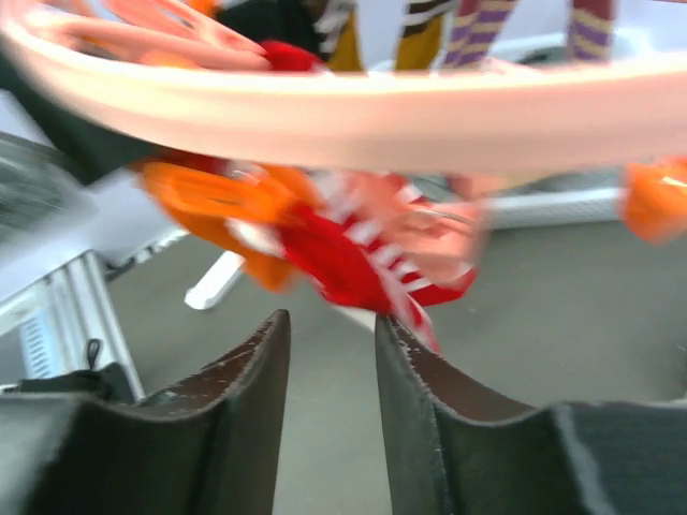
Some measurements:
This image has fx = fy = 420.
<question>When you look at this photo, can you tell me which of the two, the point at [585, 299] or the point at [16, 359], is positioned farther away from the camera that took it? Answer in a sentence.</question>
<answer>The farther one is the point at [16, 359].</answer>
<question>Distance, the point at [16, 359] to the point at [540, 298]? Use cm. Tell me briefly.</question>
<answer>Roughly 68.3 cm.</answer>
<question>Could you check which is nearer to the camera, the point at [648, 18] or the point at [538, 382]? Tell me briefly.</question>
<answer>the point at [538, 382]</answer>
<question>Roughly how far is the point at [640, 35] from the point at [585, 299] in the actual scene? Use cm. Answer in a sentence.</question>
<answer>The distance is about 33.3 cm.</answer>
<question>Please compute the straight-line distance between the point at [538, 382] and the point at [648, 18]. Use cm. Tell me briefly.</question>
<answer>About 45.1 cm apart.</answer>
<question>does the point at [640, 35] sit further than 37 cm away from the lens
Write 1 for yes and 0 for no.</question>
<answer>1</answer>
